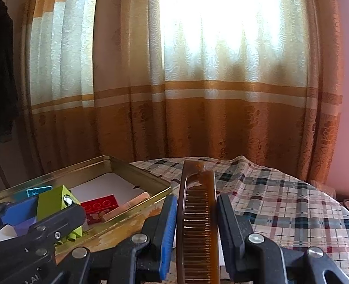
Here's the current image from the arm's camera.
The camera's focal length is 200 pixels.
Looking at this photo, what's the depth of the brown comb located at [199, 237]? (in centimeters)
10.1 cm
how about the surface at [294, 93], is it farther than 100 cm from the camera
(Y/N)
N
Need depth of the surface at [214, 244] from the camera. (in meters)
0.097 m
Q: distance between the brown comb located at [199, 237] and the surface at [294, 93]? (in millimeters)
608 mm
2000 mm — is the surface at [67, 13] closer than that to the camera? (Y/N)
Y
